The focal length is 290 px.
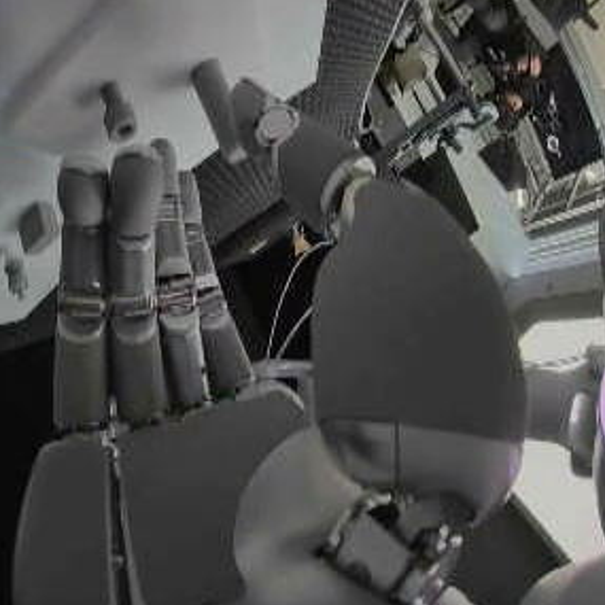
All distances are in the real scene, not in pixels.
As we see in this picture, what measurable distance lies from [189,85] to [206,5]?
44 millimetres

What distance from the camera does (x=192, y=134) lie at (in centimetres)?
16.6

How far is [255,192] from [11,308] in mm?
351

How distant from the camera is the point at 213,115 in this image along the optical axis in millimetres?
112

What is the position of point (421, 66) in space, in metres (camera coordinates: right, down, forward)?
(0.523, -0.746, 0.958)

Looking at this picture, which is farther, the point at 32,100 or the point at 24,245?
the point at 24,245

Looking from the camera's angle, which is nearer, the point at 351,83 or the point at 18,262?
the point at 18,262

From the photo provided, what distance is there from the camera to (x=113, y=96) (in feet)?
0.27

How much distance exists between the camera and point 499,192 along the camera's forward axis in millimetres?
2587

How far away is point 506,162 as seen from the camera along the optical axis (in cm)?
227.3

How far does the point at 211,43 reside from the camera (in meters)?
0.11

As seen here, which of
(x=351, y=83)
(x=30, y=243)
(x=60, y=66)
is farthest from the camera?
(x=351, y=83)

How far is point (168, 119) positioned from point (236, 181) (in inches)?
7.52

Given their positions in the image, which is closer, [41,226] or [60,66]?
[60,66]

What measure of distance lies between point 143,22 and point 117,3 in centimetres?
1.4

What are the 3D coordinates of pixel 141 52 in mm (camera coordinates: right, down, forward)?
(-64, -79, 82)

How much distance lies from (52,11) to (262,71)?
0.13m

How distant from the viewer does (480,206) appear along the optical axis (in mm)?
2641

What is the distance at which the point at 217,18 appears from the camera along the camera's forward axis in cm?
9.4

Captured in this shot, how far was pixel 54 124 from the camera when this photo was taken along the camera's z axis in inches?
3.11

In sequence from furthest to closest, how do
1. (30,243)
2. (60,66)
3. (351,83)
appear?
(351,83) > (30,243) > (60,66)

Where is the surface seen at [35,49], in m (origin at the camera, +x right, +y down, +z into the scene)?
(-0.087, -0.062, 0.049)
